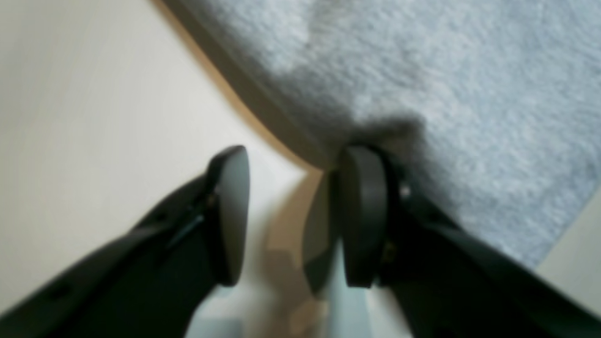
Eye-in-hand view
From the lens, point (16, 10) is about 12 centimetres away.
A string stretched from point (206, 94) to point (120, 139) would measure 4 centimetres.
The depth of point (1, 196) is 11 centimetres.
Going straight from point (225, 307) to point (16, 10) covers 13 centimetres.
The distance between the camera and point (96, 209) comes out to 12 centimetres.
The camera sees point (340, 327) at a depth of 13 centimetres.
Point (206, 94) lies at roughly 13 centimetres from the camera.
